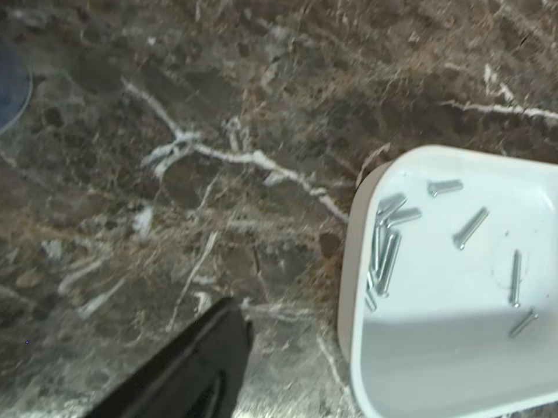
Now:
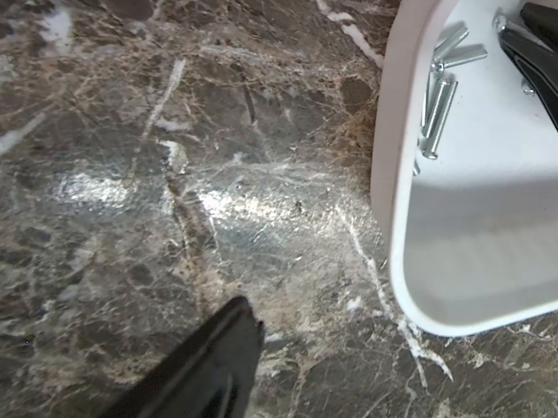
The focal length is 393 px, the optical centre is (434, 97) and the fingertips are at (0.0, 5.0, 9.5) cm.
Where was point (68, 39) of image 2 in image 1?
[148, 227]
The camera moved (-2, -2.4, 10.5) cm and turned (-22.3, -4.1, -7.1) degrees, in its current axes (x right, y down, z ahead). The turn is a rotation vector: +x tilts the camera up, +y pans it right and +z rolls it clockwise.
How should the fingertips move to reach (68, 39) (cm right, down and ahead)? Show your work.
Match in image 1: (148, 227)
Lens distortion: small
With the camera's turn undone = (148, 227) rotated by (22.3, 4.1, 7.1) degrees = (194, 36)
Shift in x = 194 - 68 = 126 px
Pixels from centre = 194 - 434 = -240 px
Depth = (focal length * move right - pixels from centre * move ahead) / shift = (393 * (-2) - (-240) * 10.5) / 126 = (-786 - (-2520)) / 126 = 1734 / 126 = 13.8 cm
Right of the camera = (x - centre x) * depth / focal length = (68 - 434) * 13.8 / 393 = -12.9 cm
Down from the camera = (y - centre y) * depth / focal length = (39 - 97) * 13.8 / 393 = -2.0 cm
Offset = (right, down, depth) - fingertips = (-12.9, -2.0, 13.8) - (0.0, 5.0, 9.5) = (-12.9, -7.0, 4.3) cm
Would the fingertips close on that exact spot? no
